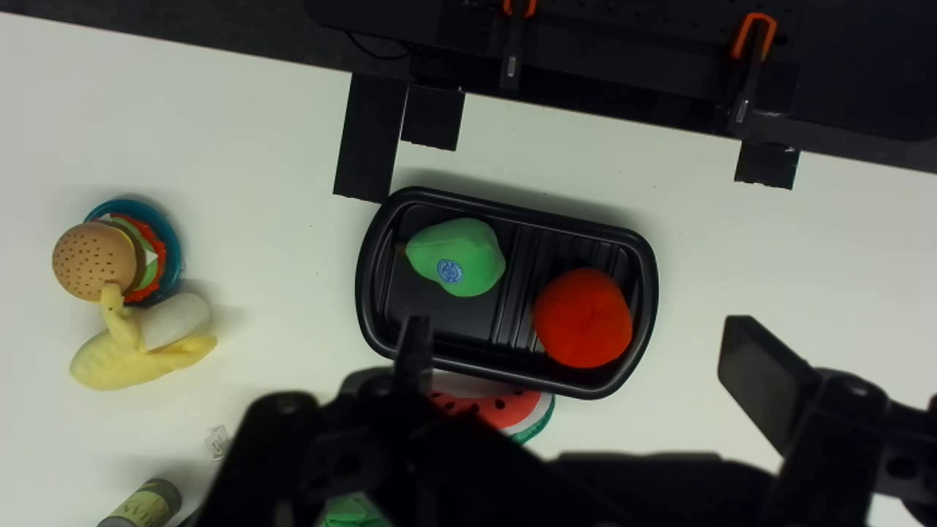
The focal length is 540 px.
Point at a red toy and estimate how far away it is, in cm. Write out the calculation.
Position in the image: (584, 318)
Endpoints: (559, 275), (604, 364)
Apparent size = √((604 − 559)² + (364 − 275)²) = 100 px
Physical size ≈ 8.0 cm
Depth = focal length × physical size / apparent size = 540 × 8.0 / 100 = 43.2 cm
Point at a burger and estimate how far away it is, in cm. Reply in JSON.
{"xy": [96, 260], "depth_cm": 43.3}
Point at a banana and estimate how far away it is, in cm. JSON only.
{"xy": [120, 359], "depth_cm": 45.6}
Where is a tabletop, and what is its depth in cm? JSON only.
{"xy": [731, 241], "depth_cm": 47.4}
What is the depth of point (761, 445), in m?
0.501
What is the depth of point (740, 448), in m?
0.503
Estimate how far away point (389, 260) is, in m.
0.475
